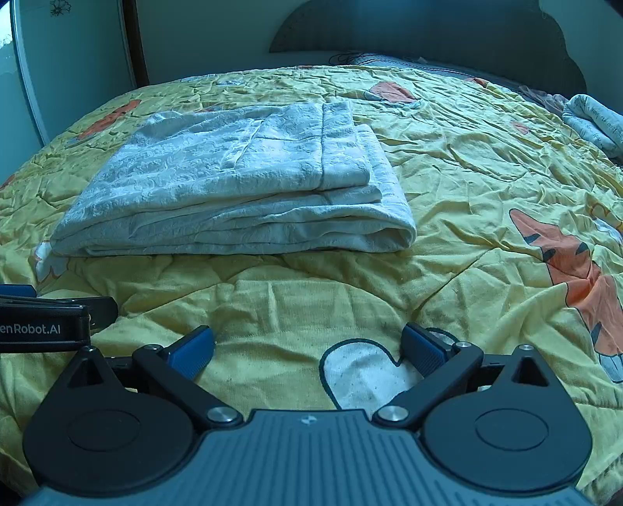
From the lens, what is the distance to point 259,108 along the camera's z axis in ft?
0.981

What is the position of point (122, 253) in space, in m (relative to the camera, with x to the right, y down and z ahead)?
(-0.136, -0.007, 0.179)

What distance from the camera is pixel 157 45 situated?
3.498ft

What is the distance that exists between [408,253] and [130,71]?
1713mm

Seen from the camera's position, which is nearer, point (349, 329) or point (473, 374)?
point (473, 374)

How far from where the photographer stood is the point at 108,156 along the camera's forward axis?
0.314 m

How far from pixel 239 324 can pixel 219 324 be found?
0.012 metres

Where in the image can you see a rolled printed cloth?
(595,120)

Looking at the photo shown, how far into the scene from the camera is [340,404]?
0.380ft

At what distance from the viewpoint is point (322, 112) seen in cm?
29.2

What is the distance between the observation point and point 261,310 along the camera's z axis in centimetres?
15.3

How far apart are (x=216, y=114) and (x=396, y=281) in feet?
0.936

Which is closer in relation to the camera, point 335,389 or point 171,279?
point 335,389

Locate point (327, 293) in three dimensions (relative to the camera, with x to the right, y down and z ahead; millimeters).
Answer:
(9, 17, 159)

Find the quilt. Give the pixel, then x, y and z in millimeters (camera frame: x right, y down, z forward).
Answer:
(486,175), at (186, -92, 257)

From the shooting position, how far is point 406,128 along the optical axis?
0.332 m

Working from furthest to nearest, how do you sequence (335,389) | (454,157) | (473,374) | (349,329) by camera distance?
(454,157), (349,329), (335,389), (473,374)

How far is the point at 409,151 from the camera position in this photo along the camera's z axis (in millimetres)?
278

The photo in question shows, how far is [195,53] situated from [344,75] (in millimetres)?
1097
